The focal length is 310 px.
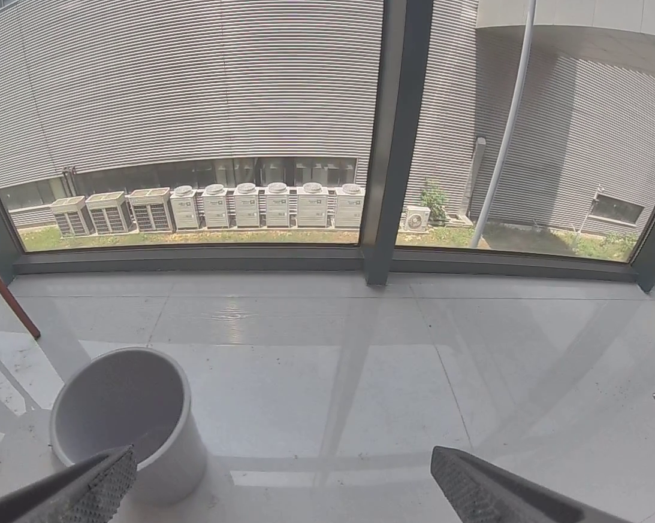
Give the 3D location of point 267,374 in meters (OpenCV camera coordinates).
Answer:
(-0.066, 0.125, 0.327)

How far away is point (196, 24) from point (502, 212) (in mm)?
543

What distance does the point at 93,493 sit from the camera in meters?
0.050

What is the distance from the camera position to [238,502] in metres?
0.209

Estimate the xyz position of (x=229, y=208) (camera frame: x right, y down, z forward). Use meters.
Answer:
(-0.153, -0.086, 0.475)

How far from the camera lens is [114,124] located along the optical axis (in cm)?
38.1

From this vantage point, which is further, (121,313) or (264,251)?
(264,251)

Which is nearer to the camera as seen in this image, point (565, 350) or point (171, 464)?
point (171, 464)

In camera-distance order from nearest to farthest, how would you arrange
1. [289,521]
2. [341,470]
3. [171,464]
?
[171,464]
[289,521]
[341,470]

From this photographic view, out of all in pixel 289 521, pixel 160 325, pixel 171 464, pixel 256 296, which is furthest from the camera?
pixel 256 296

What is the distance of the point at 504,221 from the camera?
0.524 meters

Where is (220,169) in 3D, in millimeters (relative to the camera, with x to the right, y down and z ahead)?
(-155, -139, 441)

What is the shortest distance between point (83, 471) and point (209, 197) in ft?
1.489

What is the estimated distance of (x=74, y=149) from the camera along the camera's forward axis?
0.387 m

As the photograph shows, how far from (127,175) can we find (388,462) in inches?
20.61

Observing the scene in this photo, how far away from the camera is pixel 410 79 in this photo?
1.064 ft

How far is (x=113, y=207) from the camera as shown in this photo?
450mm

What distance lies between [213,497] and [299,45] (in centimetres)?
50.6

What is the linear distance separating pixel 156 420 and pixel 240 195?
1.109ft

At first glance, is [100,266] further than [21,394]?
Yes

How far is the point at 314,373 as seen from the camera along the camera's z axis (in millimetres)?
334

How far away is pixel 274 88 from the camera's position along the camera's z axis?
387mm

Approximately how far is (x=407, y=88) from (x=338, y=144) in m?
0.134
